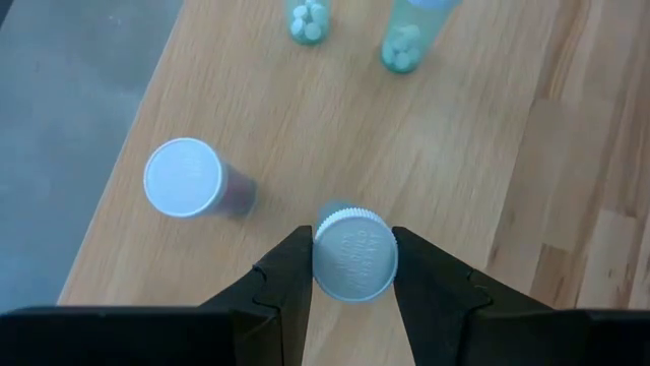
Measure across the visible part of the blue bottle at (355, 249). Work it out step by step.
Actual size ≈ 2.6 cm
Edges: (355, 206), (355, 301)
Size in pixels = 301 - 206 = 95 px
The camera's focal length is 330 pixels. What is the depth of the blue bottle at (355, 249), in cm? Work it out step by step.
Distance = focal length × actual size / size in pixels = 330 × 2.6 / 95 = 9.0 cm
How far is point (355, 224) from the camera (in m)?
0.093
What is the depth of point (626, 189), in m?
0.309
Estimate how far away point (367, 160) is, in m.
0.168
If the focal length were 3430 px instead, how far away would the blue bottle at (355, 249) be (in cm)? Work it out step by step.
Distance = focal length × actual size / size in pixels = 3430 × 2.6 / 95 = 93.9 cm
